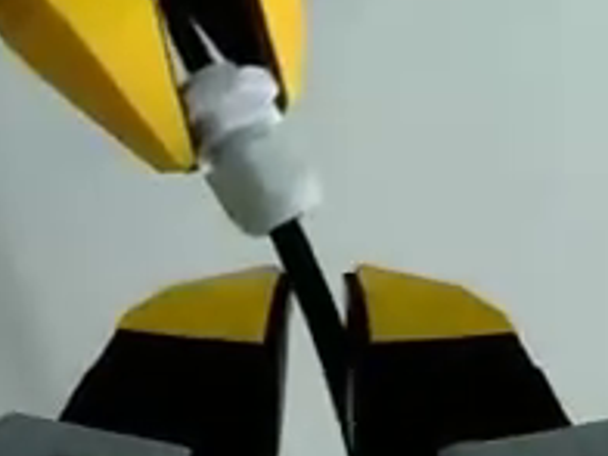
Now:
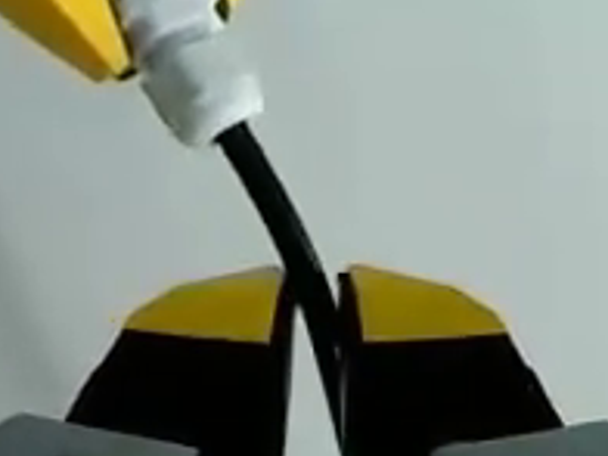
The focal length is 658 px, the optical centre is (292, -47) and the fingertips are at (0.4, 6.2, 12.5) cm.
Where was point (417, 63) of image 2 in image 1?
[435, 123]
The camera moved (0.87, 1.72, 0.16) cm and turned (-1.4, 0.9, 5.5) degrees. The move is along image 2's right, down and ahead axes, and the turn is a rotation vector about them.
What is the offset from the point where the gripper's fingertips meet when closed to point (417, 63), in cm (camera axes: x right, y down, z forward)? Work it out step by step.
Match in image 1: (435, 123)
Lens distortion: too large to triangulate
Depth ~ 34.1 cm
Right of the camera ~ 6.6 cm
Down from the camera ~ 5.8 cm
From the fingertips = (right, down, depth) - fingertips = (6.6, 5.8, 34.1) - (0.4, 6.2, 12.5) = (6.2, -0.4, 21.6) cm
Between the fingers? no
